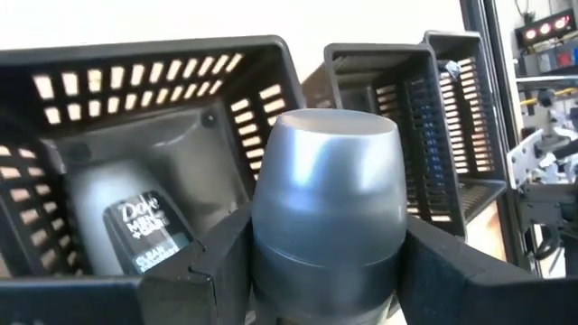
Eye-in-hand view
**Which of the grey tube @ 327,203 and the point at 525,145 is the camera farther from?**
the point at 525,145

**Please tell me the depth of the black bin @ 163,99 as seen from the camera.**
13.7 centimetres

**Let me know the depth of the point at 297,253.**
7.0 centimetres

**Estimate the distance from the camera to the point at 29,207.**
9.1 centimetres

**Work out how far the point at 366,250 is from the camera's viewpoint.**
6.9 centimetres

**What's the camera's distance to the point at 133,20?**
14.5 centimetres

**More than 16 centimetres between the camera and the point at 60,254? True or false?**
false

